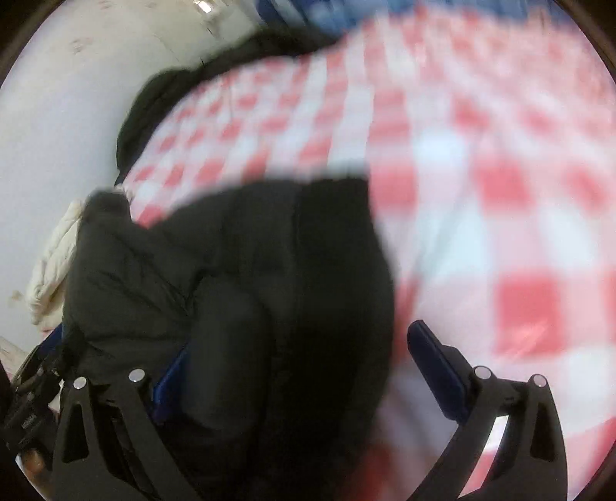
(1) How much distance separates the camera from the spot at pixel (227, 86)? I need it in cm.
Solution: 51.6 cm
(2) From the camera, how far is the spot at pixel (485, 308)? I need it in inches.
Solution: 4.7 in
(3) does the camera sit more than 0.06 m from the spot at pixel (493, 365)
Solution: Yep
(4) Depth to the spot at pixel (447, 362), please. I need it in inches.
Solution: 2.9 in
